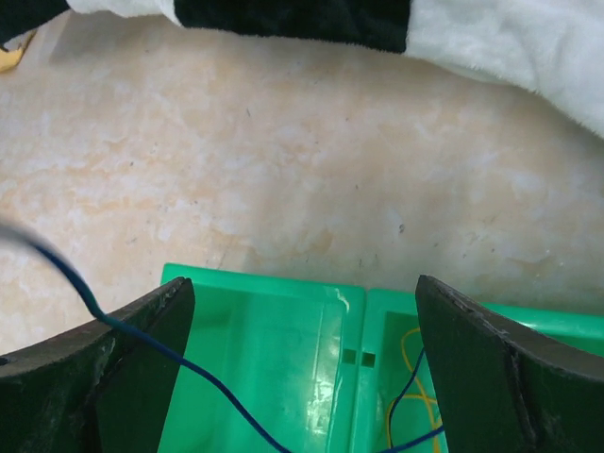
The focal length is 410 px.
- From this vantage point, how far off is the spot at pixel (8, 169)? Tell me briefly.
- 41.0 cm, roughly.
- How much further from the camera does the spot at pixel (159, 97) appear to be than the spot at pixel (149, 432)? Answer in a sentence.
- The gap is 25.9 cm.
- For this image, determine the depth of the spot at pixel (79, 227). Tell me briefly.
- Estimated at 37.0 cm.
- What's nearer the camera in this picture, the spot at pixel (128, 351) or the spot at pixel (264, 237)? Answer in a sentence.
- The spot at pixel (128, 351) is closest.
- The spot at pixel (59, 311) — depth? Answer in a sentence.
- The spot at pixel (59, 311) sits about 35.9 cm away.
- What's the distance between the spot at pixel (128, 351) and the spot at pixel (8, 169)? Tell me briefly.
- Estimated: 40.9 cm.
- How much is the distance from the spot at pixel (159, 97) to the spot at pixel (149, 432)? Tell me briefly.
- 32.2 cm
